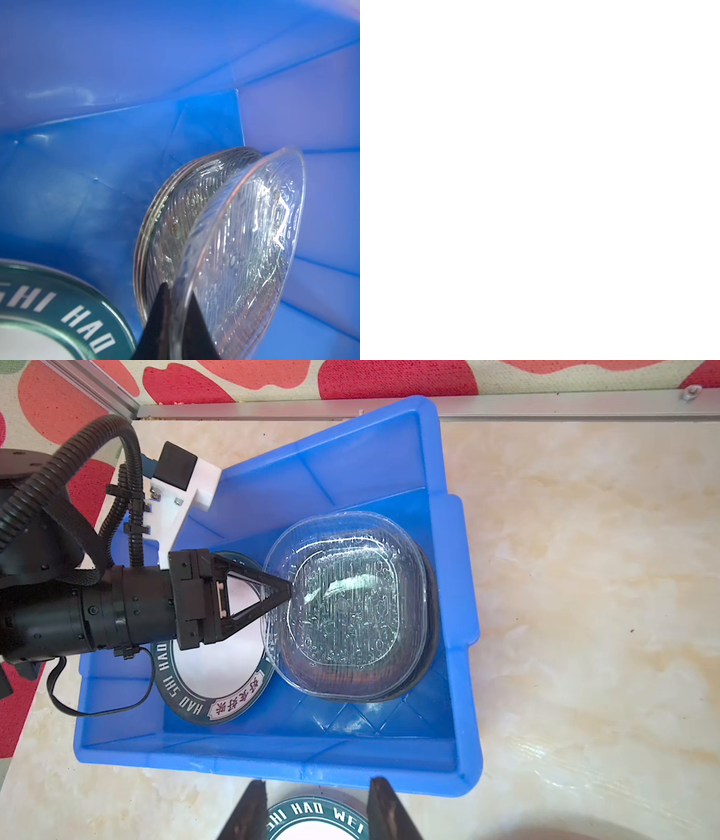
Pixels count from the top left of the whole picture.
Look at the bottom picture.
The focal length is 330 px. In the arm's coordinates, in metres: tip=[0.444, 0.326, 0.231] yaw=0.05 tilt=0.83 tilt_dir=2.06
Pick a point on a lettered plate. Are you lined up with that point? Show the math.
Lettered plate: pixel (217, 679)
Spot straight below the gripper: (419, 734)
Error right in the picture: about -0.213 m
Error up in the picture: about 0.050 m
Picture right, in the arm's axes = (cos(yaw), sin(yaw)) = (cos(0.05), sin(0.05)) = (0.999, 0.050)
Picture up, in the arm's axes = (-sin(yaw), cos(yaw)) = (-0.050, 0.999)
Move = error right * picture right + error up * picture up = -0.213 * (0.999, 0.050) + 0.050 * (-0.050, 0.999) = (-0.215, 0.039) m
New position = tip + move = (0.444, 0.326) + (-0.215, 0.039) = (0.229, 0.365) m
Length of the move = sqrt((-0.215)^2 + 0.039^2) = 0.219 m
Lined up (within 0.02 m)? 0.219 >= 0.02, so no
